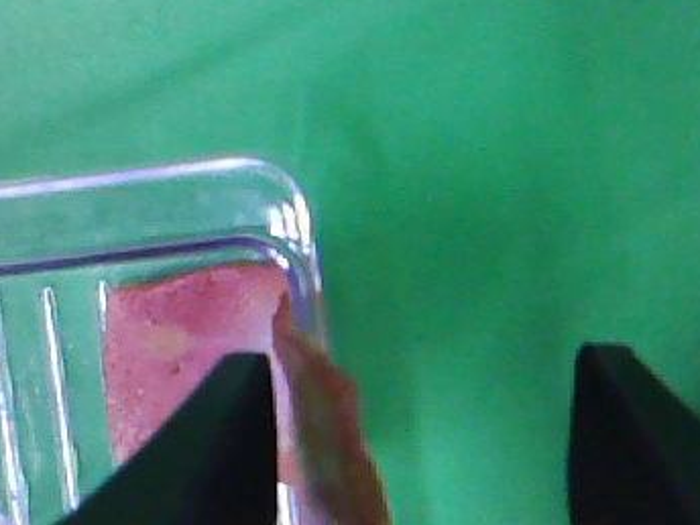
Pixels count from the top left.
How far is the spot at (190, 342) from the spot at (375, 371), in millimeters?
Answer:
36
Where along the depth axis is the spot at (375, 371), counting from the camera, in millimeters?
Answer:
201
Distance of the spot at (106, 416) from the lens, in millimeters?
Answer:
208
